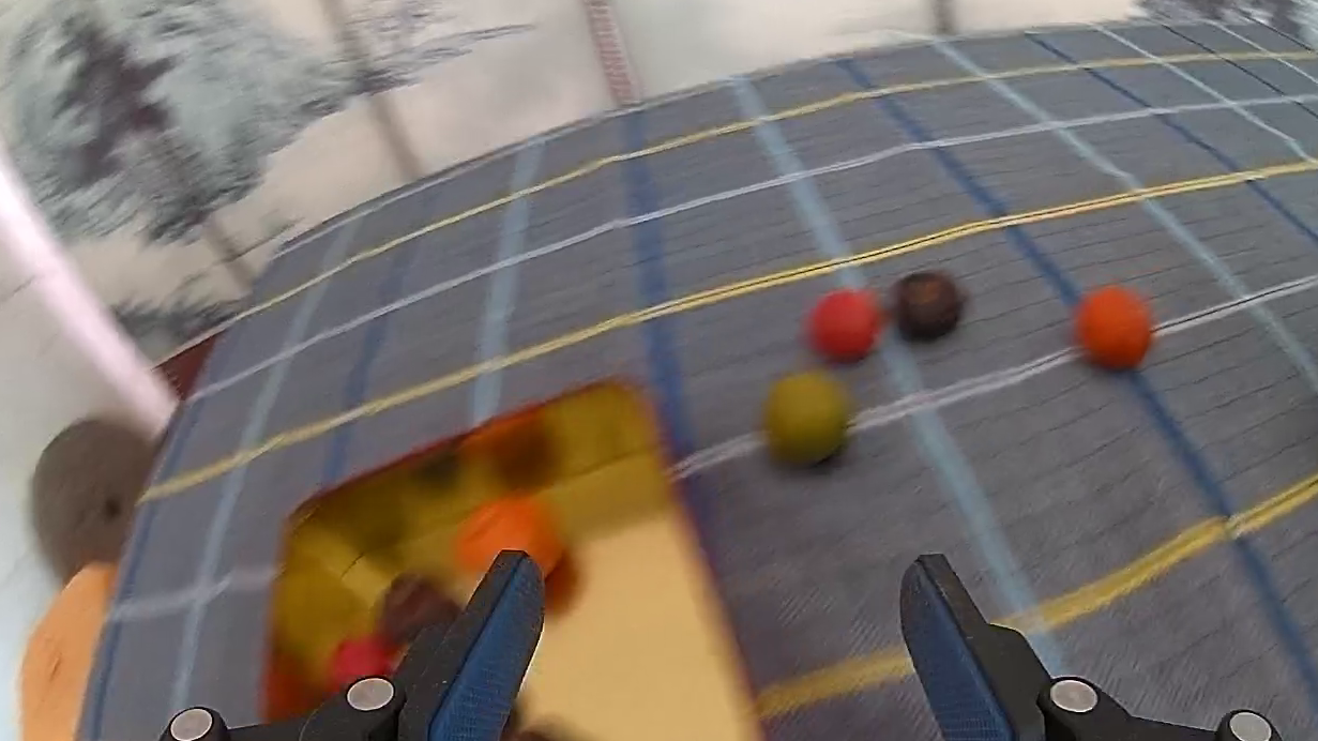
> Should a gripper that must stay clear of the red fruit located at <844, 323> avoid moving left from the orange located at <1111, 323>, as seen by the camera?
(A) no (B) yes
B
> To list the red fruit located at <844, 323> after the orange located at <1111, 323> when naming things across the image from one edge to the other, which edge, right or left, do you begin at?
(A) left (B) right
B
